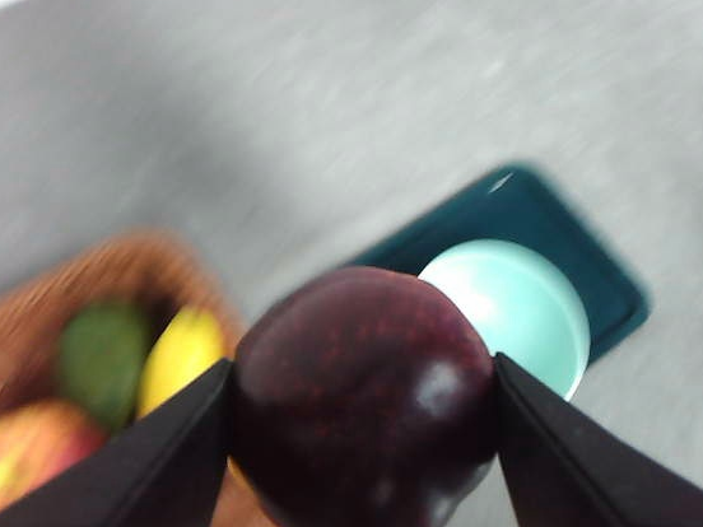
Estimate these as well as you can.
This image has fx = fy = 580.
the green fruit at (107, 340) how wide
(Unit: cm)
About 4.6cm
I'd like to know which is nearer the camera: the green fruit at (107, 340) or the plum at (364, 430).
The plum
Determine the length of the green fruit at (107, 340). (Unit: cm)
About 6.5cm
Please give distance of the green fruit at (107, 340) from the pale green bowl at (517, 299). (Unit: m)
About 0.273m
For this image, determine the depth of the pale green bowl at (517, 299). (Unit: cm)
About 41.8cm
